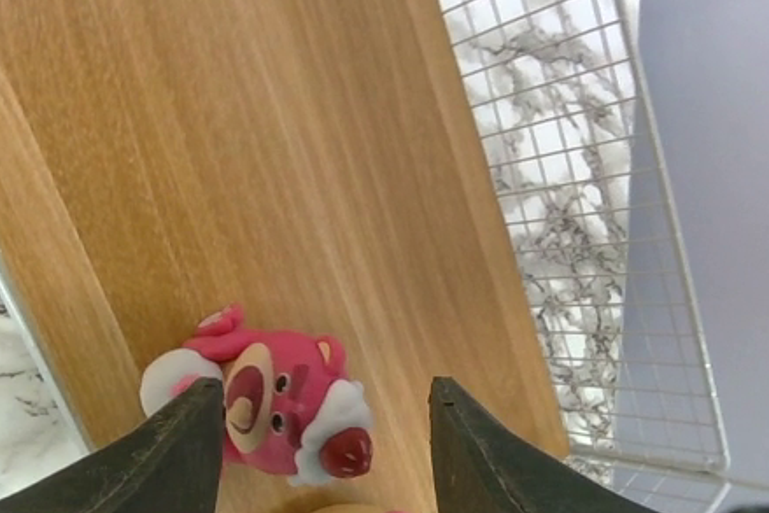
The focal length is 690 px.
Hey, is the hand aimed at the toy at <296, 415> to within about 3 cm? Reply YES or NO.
YES.
